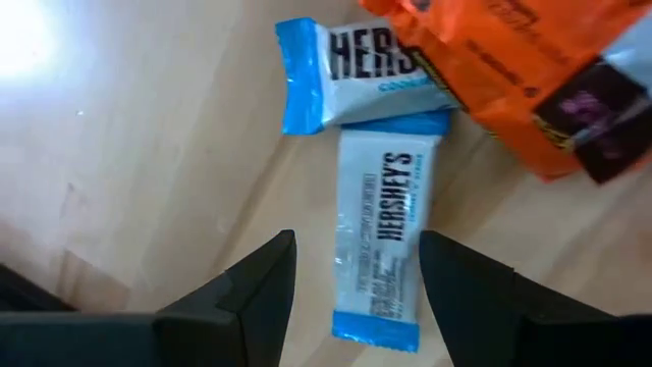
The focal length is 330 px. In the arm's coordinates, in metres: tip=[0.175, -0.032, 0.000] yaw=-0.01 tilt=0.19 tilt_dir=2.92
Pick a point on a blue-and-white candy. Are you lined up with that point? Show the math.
Blue-and-white candy: pixel (382, 240)
Spot straight below the gripper: (361, 236)
Error right in the image ≈ 0.007 m
Error up in the image ≈ -0.001 m
Image right, in the arm's axes = (cos(yaw), sin(yaw)) = (cos(-0.01), sin(-0.01)) = (1.000, -0.010)
Image up, in the arm's axes = (-sin(yaw), cos(yaw)) = (0.010, 1.000)
Move = error right × image right + error up × image up = 0.007 × (1.000, -0.010) + (-0.001) × (0.010, 1.000) = (0.007, -0.001) m
Goal = tip + move = (0.175, -0.032) + (0.007, -0.001) = (0.182, -0.033) m
Length of the move = √(0.007² + (-0.001)²) = 0.007 m
Lined up (within 0.02 m)? 0.007 < 0.02, so yes
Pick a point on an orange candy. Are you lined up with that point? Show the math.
Orange candy: pixel (509, 61)
Spot straight below the gripper: (361, 236)
Error right in the image ≈ 0.032 m
Error up in the image ≈ 0.055 m
Image right, in the arm's axes = (cos(yaw), sin(yaw)) = (cos(-0.01), sin(-0.01)) = (1.000, -0.010)
Image up, in the arm's axes = (-sin(yaw), cos(yaw)) = (0.010, 1.000)
Move = error right × image right + error up × image up = 0.032 × (1.000, -0.010) + 0.055 × (0.010, 1.000) = (0.033, 0.055) m
Goal = tip + move = (0.175, -0.032) + (0.033, 0.055) = (0.208, 0.023) m
Length of the move = √(0.033² + 0.055²) = 0.064 m
Lined up (within 0.02 m)? 0.064 ≥ 0.02, so no
